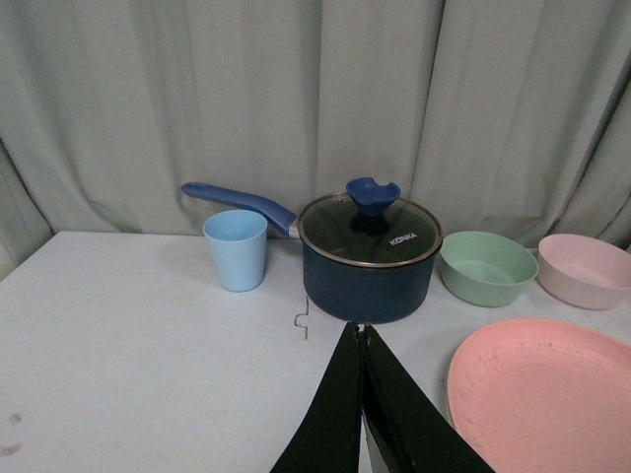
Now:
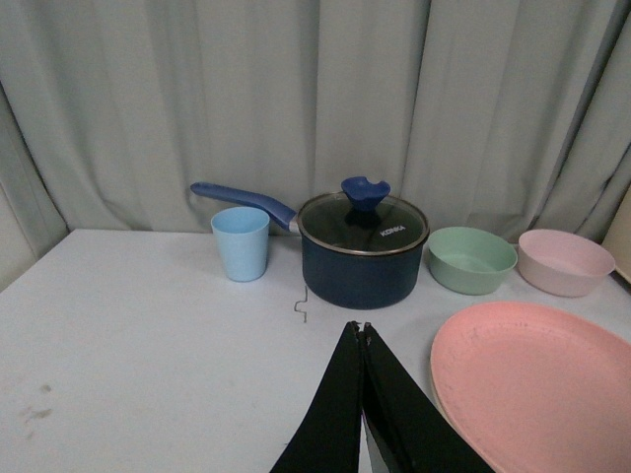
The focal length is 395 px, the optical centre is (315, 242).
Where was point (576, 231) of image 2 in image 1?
[599, 235]
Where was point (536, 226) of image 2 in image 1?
[557, 229]
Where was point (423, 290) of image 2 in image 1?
[435, 302]
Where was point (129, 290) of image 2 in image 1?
[114, 301]
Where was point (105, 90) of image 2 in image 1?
[86, 81]
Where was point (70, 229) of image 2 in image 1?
[54, 231]
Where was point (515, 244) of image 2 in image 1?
[533, 249]
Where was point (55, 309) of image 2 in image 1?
[33, 323]
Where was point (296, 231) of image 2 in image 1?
[296, 236]
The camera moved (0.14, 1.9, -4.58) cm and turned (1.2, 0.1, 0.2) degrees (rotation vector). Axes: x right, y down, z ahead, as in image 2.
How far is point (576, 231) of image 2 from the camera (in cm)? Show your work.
Match in image 1: (599, 235)
Lens distortion: small
With the camera's turn undone = (599, 235) rotated by (-1.2, -0.1, -0.2) degrees = (598, 242)
Parallax in x = 598 − 576 = 22 px
Pixels from centre = 598 − 315 = 283 px
Depth = (focal length × move right − pixels from centre × move ahead) / parallax = (395 × 0.14 − 283 × (-4.58)) / 22 = (55.3 − (-1296.14)) / 22 = 1351.44 / 22 = 61.4 cm
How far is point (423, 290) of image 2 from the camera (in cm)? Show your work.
Match in image 1: (435, 302)
Lens distortion: small
With the camera's turn undone = (435, 302) rotated by (-1.2, -0.1, -0.2) degrees = (435, 310)
Parallax in y = 310 − 290 = 20 px
Pixels from centre = 310 − 242 = 68 px
Depth = (focal length × move down − pixels from centre × move ahead) / parallax = (395 × 1.9 − 68 × (-4.58)) / 20 = (750.5 − (-311.44)) / 20 = 1061.94 / 20 = 53.1 cm
